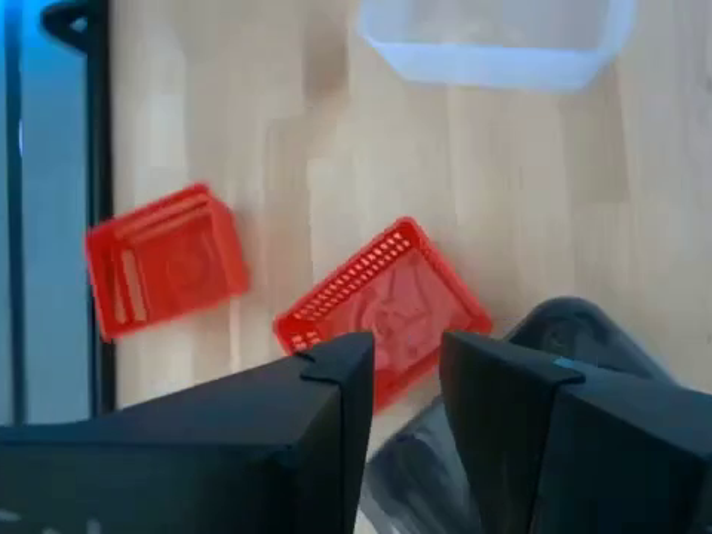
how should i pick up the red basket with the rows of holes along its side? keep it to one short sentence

pinch it gently by one of its side walls so the thin plastic doesn't bend.

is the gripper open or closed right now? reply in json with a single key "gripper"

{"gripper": "open"}

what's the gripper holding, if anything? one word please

nothing

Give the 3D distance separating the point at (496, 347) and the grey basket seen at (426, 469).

0.294 m

